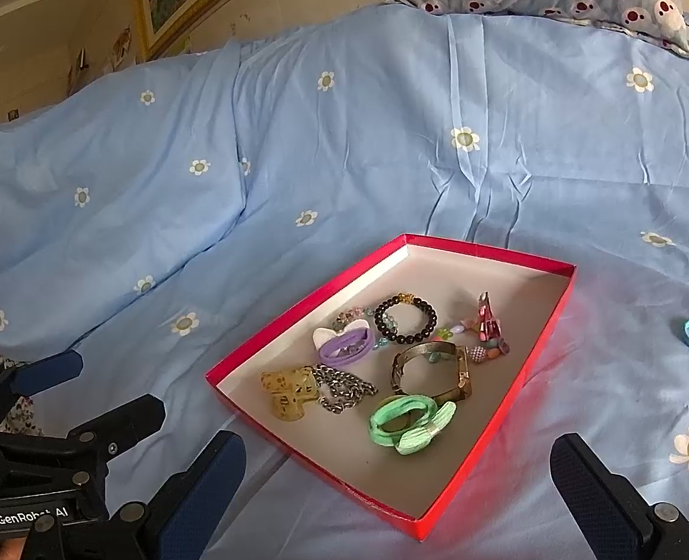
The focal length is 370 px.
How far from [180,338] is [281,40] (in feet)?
2.75

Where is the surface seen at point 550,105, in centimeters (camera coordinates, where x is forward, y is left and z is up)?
(46.1, -30.6, 28.8)

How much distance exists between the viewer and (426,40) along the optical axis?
1.771ft

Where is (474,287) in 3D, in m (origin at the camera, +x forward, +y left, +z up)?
(0.346, -0.128, -0.006)

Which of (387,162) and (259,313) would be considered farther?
(387,162)

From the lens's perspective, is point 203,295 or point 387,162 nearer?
point 203,295

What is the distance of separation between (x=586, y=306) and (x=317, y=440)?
0.844 ft

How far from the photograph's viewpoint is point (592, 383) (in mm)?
200

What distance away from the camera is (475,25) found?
1.649 ft

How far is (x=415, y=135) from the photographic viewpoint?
573mm

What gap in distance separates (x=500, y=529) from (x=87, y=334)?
0.71m

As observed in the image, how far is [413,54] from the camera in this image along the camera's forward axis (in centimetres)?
55.0

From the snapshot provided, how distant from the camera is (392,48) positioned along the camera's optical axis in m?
0.57

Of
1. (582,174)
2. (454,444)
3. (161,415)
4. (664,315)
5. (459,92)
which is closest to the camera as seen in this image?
(161,415)

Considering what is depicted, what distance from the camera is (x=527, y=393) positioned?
214 mm

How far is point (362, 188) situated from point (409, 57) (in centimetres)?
25.8

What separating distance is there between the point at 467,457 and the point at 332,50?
750 mm

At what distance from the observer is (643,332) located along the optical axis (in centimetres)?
22.1

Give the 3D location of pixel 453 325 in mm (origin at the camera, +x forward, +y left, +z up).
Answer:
(303, -93, -38)

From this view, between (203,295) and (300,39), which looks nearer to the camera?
(203,295)

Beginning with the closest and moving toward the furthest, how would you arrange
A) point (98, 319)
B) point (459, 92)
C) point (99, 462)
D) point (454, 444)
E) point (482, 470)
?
point (99, 462) → point (482, 470) → point (454, 444) → point (459, 92) → point (98, 319)

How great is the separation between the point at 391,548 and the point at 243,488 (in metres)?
0.11

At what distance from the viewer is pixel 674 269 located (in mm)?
263
